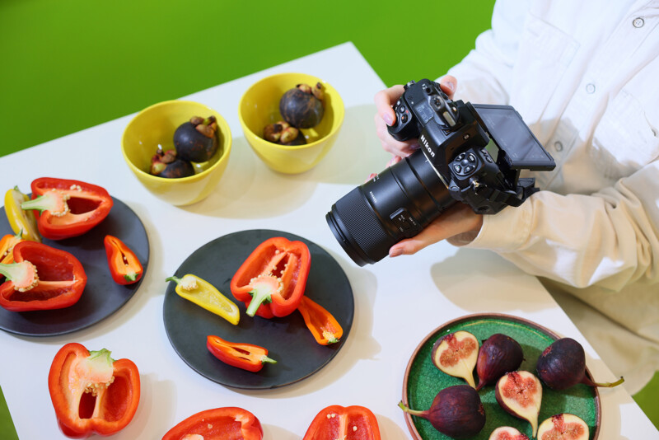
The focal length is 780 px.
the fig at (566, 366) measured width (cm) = 5.1
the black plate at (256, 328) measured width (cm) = 19.5
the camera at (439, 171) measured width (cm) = 13.4
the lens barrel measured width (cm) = 6.9
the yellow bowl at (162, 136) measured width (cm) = 12.2
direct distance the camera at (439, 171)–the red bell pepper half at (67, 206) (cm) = 40.0
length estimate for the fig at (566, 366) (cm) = 8.3
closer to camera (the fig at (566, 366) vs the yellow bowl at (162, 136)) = fig
